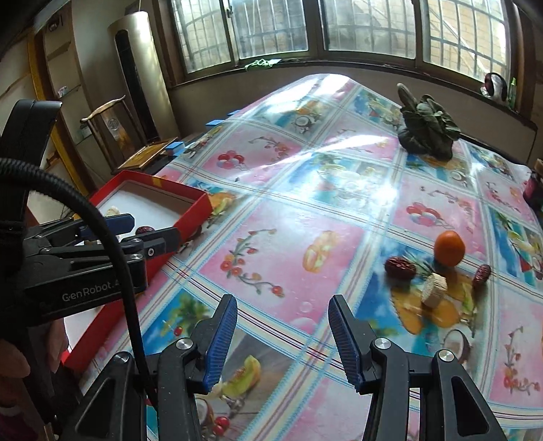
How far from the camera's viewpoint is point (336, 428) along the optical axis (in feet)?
0.31

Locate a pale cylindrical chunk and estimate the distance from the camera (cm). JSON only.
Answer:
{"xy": [434, 294], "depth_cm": 13.4}

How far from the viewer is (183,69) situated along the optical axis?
1.65 m

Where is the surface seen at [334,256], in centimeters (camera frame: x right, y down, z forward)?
(5.9, 3.3, 20.2)

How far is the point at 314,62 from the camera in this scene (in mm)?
1064

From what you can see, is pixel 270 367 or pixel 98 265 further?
pixel 270 367

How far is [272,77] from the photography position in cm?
124.5

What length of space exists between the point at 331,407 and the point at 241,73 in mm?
1699

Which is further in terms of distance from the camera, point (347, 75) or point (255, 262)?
point (347, 75)

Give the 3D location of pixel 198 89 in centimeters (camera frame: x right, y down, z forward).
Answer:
(-60.7, -110.5, 156.2)

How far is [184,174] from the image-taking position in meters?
0.36

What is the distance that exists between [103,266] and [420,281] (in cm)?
23.2

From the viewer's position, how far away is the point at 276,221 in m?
0.25

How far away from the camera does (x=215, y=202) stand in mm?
298

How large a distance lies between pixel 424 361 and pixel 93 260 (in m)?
0.15

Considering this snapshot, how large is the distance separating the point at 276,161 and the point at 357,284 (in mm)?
242

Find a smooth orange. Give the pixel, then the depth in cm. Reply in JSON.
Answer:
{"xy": [449, 248], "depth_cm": 15.7}

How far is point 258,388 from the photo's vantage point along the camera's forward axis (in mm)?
125

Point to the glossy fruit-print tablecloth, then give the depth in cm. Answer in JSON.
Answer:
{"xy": [277, 240], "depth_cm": 22.8}

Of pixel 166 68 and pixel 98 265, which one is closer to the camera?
pixel 98 265
